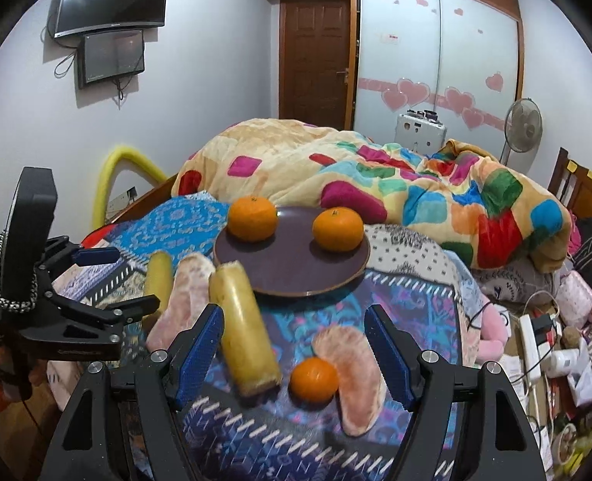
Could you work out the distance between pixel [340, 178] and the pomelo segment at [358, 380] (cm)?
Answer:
45.2 centimetres.
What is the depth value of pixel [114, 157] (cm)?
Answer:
94.0 centimetres.
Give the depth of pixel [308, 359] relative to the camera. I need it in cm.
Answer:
16.6 centimetres.
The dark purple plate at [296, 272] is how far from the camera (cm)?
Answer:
27.3 centimetres.
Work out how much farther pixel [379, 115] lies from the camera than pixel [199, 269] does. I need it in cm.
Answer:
154.6 centimetres.
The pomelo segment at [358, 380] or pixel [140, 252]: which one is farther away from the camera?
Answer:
Pixel [140, 252].
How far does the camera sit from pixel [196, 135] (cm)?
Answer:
159.1 centimetres.
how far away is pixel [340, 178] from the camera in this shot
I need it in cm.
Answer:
52.9 centimetres.
